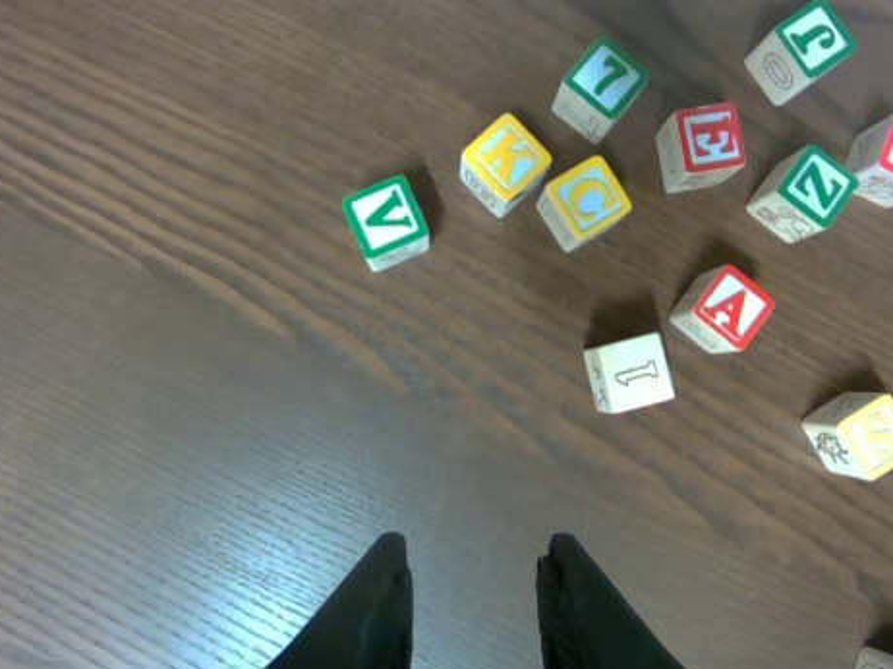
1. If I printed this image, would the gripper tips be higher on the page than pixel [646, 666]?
yes
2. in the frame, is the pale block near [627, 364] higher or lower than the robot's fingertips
higher
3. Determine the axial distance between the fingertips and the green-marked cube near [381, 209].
20.3 centimetres
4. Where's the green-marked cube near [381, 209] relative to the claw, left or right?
left
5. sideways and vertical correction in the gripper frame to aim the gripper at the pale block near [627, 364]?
right: 6.9 centimetres, down: 5.5 centimetres
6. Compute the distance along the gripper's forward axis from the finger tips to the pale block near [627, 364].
17.5 centimetres
